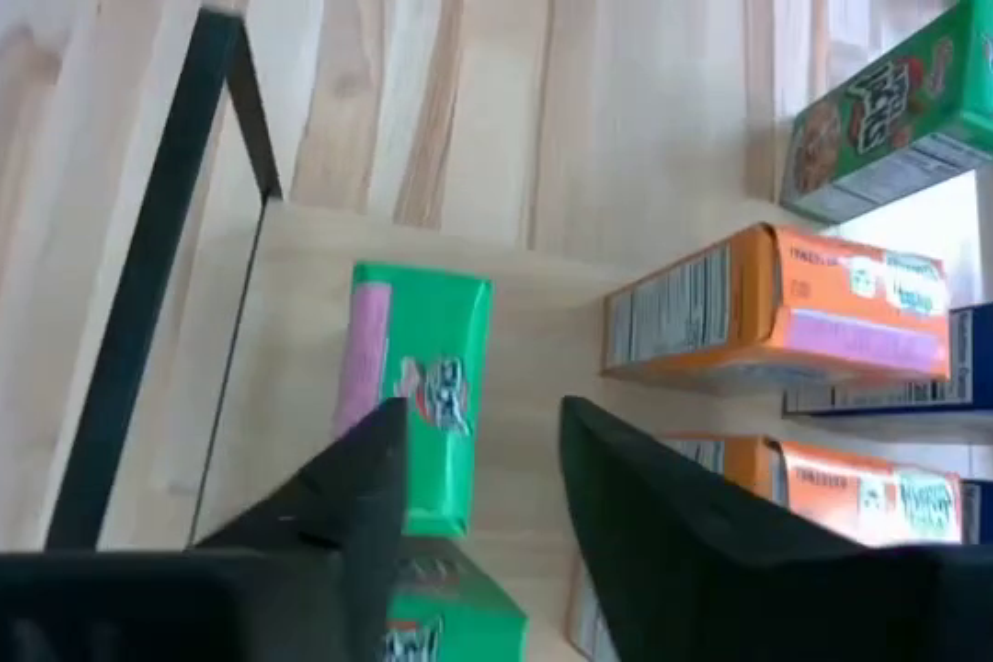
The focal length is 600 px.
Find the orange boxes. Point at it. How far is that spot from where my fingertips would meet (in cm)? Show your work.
Where the fingertips would meet: at (499, 430), depth ≈ 10.9 cm
Orange boxes: at (786, 315), depth ≈ 18.6 cm
Ahead = object depth − fingertip depth = 18.6 − 10.9 = 7.7 cm
Right of the fingertips ≈ 9.8 cm
Down from the fingertips ≈ -2.3 cm
Distance = √(ahead² + right² + down²) = √(7.7² + 9.8² + (-2.3)²) = 12.7 cm
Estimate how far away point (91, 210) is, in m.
0.316
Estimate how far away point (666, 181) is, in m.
0.381
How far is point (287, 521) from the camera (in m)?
0.063
